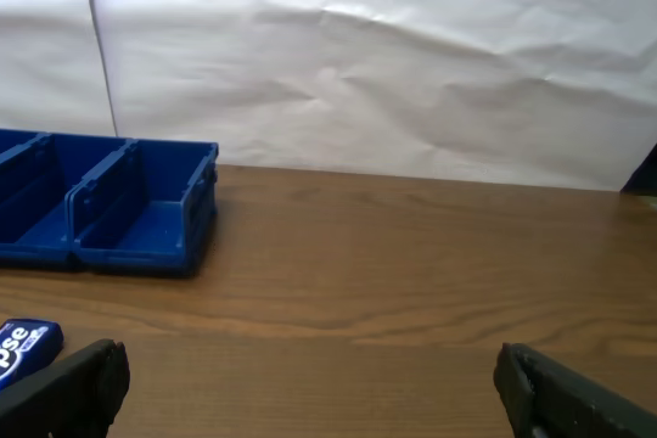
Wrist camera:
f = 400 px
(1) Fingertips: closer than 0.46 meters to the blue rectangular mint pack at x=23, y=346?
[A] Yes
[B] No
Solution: A
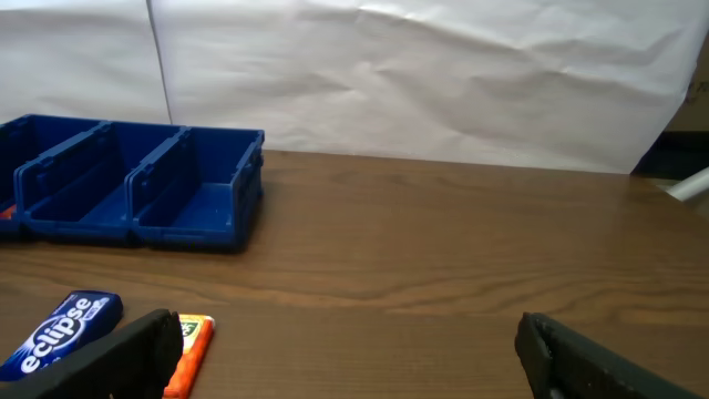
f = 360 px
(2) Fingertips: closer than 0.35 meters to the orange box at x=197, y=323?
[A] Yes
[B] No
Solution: A
